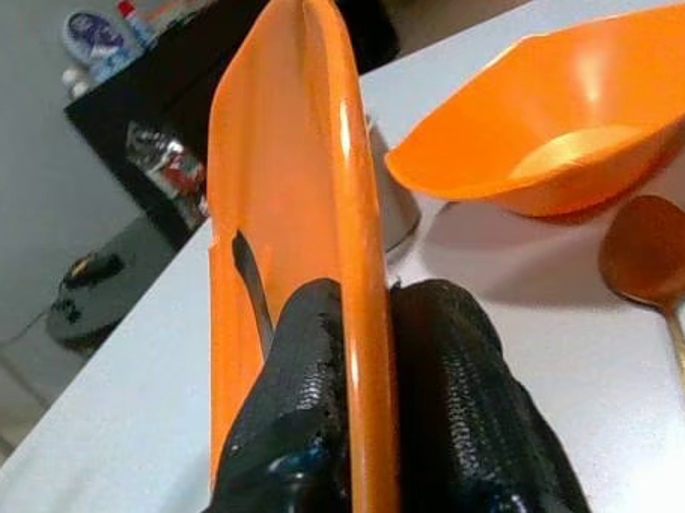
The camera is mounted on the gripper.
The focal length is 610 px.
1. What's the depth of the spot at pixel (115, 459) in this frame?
0.408 m
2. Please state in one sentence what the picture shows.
A gripper with black fingers grasps the rim of an orange dish above a white table, on which another orange bowl and a spoon are also visible.
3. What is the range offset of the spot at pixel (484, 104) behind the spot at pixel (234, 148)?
0.197 m
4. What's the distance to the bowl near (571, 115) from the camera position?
0.378 m
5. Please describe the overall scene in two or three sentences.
The view is tilted and shows a white tabletop, with two black gripper fingers pinching the edge of an orange dish in the foreground. To the right are an orange bowl and a brownish spoon, and a pale, cup-like object is partly hidden behind the held dish. In the background, a dark piece of furniture with assorted items on top stands near a grey wall.
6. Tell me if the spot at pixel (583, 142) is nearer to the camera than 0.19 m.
No
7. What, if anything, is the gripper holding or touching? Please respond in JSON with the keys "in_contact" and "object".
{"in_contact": true, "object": "orange dish with a raised rim"}
